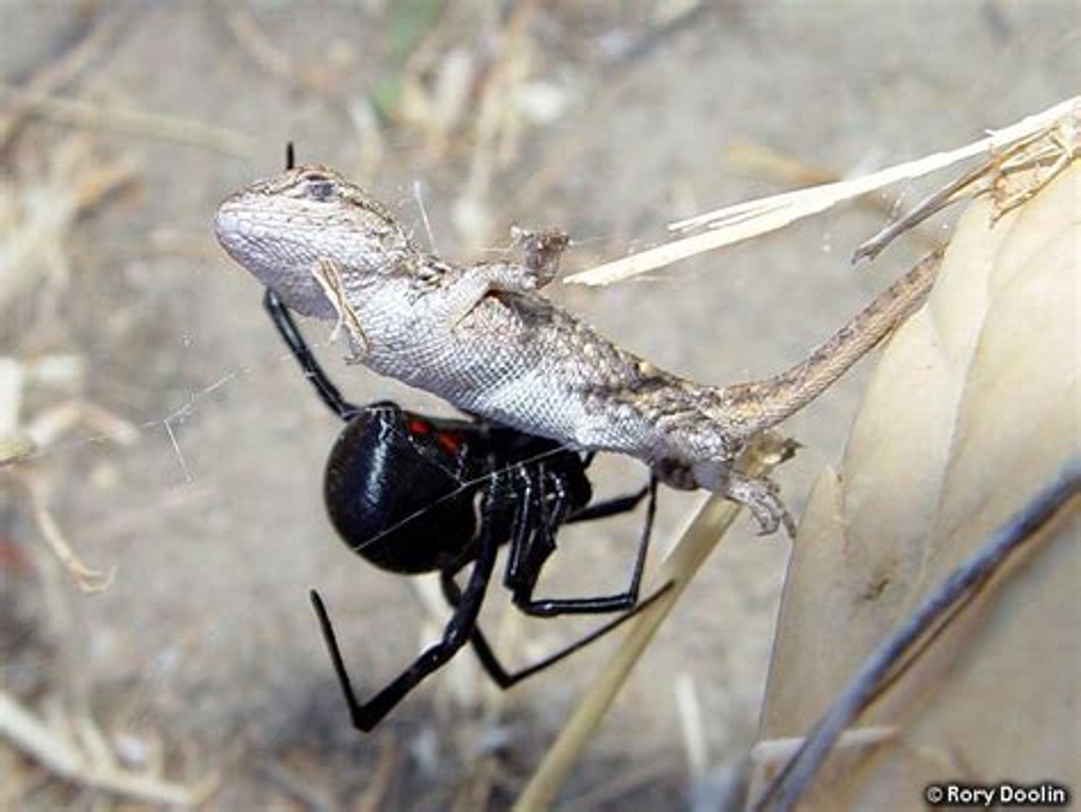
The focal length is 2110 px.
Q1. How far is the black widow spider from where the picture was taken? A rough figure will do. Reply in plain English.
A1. It's about 4in away.

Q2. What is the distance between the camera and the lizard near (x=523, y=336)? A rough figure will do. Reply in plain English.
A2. 4in from the camera.

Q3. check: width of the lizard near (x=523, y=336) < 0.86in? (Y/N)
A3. Y.

